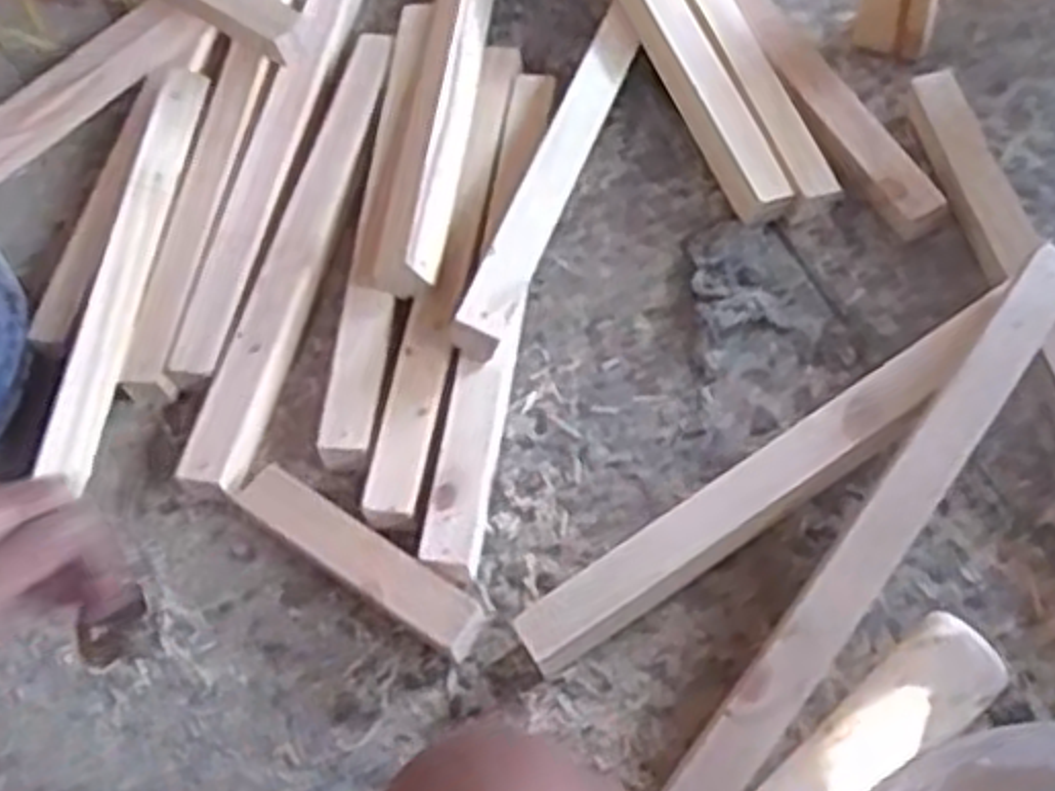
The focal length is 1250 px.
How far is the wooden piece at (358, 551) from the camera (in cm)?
83.9
